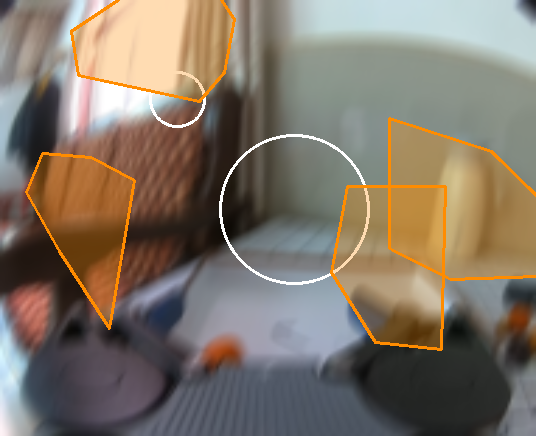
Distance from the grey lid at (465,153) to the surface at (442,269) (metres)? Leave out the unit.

0.254

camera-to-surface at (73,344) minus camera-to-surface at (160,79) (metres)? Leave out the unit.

-0.927

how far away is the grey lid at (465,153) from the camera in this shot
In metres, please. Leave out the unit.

0.395

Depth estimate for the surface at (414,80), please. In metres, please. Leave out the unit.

0.499

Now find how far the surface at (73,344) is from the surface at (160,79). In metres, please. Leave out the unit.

1.298

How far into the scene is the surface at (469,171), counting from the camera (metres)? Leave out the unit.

0.397

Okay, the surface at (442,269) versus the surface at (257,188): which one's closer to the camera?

surface at (442,269)

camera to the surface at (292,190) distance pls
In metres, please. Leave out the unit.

0.737

